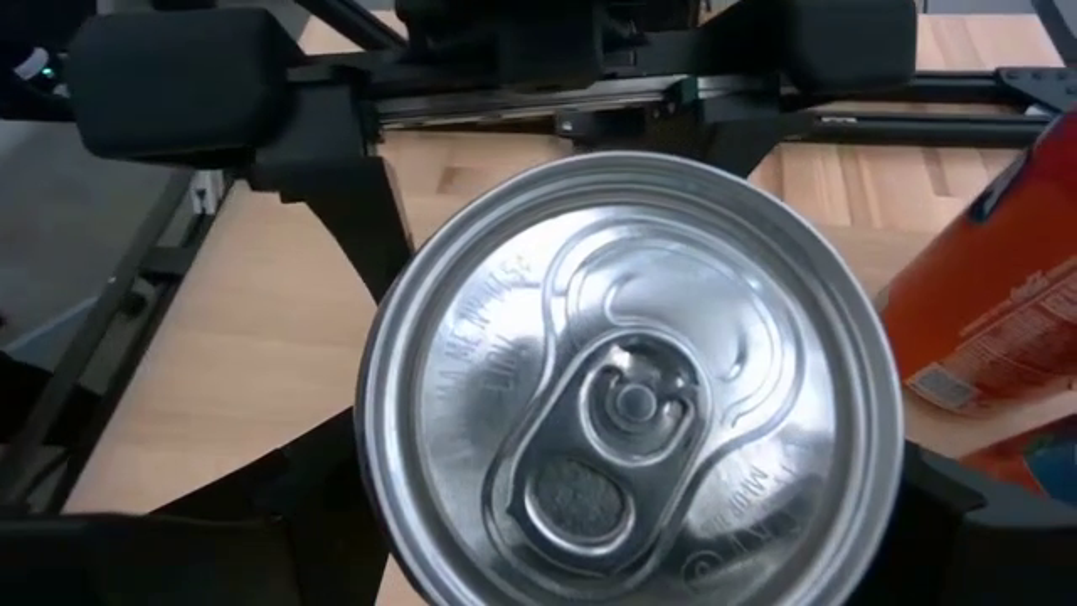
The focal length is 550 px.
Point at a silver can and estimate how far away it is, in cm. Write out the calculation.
Location: (630, 404)
Endpoints: (362, 376), (896, 380)
Span in the image = sqrt((896 - 362)**2 + (380 - 376)**2) = 534 px
True span ~ 7.0 cm
Distance = focal length * true span / span in the image = 550 * 7.0 / 534 = 7.2 cm
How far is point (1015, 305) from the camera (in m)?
0.164
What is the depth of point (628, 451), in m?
0.068
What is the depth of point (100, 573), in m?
0.037
